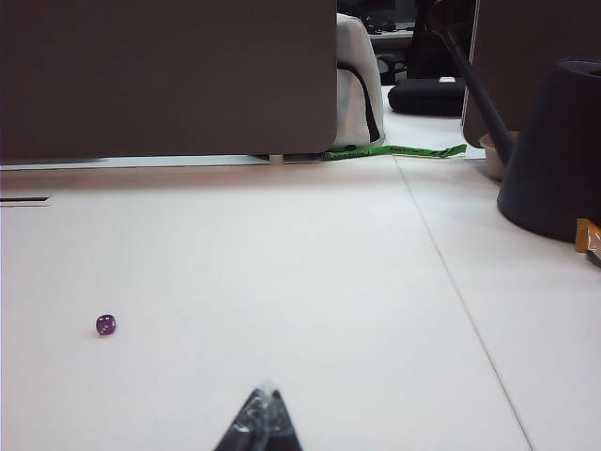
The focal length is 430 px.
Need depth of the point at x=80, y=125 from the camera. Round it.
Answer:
68 centimetres
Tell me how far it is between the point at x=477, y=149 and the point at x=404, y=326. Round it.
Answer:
50 centimetres
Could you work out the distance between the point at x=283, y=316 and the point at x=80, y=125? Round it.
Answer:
52 centimetres
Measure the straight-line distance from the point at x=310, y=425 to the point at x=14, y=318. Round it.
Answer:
28 centimetres
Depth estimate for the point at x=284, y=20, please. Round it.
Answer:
60 centimetres
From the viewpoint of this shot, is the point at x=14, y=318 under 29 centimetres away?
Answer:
no
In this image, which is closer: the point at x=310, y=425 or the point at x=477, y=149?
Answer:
the point at x=310, y=425
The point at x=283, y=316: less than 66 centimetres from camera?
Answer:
yes
